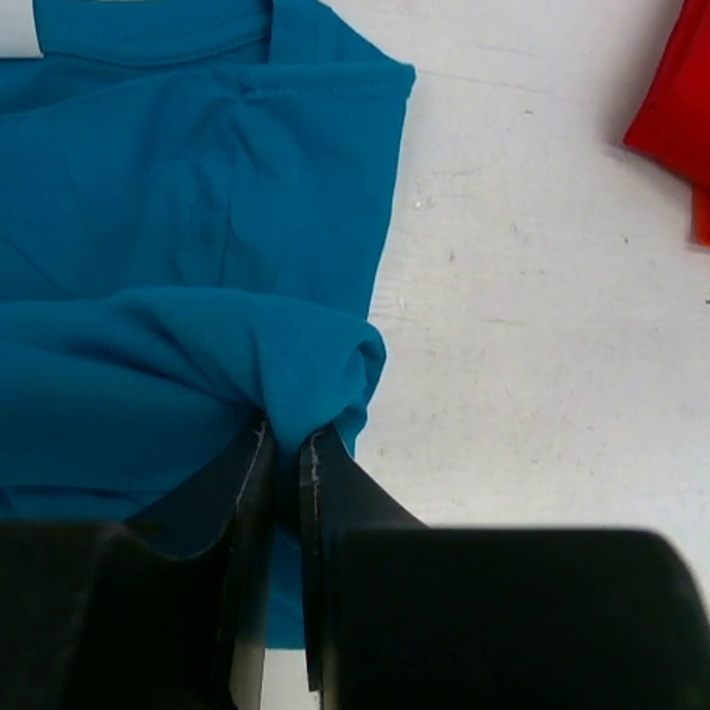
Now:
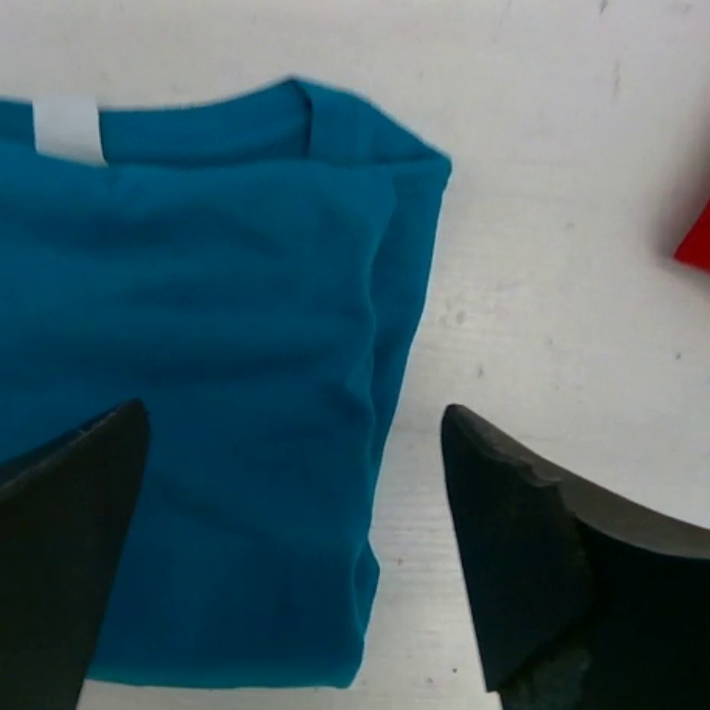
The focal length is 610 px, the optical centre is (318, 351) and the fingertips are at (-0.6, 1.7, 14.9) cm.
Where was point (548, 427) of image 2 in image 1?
[515, 311]
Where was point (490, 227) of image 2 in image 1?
[453, 113]
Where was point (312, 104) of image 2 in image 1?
[272, 4]
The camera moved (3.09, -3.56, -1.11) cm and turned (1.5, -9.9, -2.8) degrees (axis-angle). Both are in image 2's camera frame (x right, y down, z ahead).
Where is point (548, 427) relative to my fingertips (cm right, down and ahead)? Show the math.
Same point in image 1: (515, 311)
Lens distortion: small
Corrected for the turn = (515, 311) rotated by (-1.5, 9.9, 2.8) degrees = (641, 338)
Disparity in x = 641 - 548 = 93 px
Pixels from centre = 641 - 318 = 323 px
Depth = (focal length · move right - pixels from centre · move ahead) / disparity = (610 · 3.09 - 323 · (-1.11)) / 93 = (1884.9 - (-358.53)) / 93 = 2243.43 / 93 = 24.1 cm
Right of the camera = (x - centre x) · depth / focal length = (548 - 318) · 24.1 / 610 = 9.1 cm
Down from the camera = (y - centre y) · depth / focal length = (427 - 351) · 24.1 / 610 = 3.0 cm
Offset = (right, down, depth) - fingertips = (9.1, 3.0, 24.1) - (-0.6, 1.7, 14.9) = (9.7, 1.3, 9.2) cm
Between the fingers? no
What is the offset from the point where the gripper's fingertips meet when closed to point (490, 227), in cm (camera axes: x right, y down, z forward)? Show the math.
Same point in image 1: (453, 113)
Lens distortion: small
Corrected for the turn = (453, 113) rotated by (-1.5, 9.9, 2.8) degrees = (579, 128)
Disparity in y = 128 - 227 = -99 px
Pixels from centre = 128 - 351 = -223 px
Depth = (focal length · move down - pixels from centre · move ahead) / disparity = (610 · (-3.56) - (-223) · (-1.11)) / (-99) = (-2171.6 - 247.53) / (-99) = -2419.13 / (-99) = 24.4 cm
Right of the camera = (x - centre x) · depth / focal length = (490 - 318) · 24.4 / 610 = 6.9 cm
Down from the camera = (y - centre y) · depth / focal length = (227 - 351) · 24.4 / 610 = -5.0 cm
Offset = (right, down, depth) - fingertips = (6.9, -5.0, 24.4) - (-0.6, 1.7, 14.9) = (7.5, -6.7, 9.5) cm
Between the fingers? no
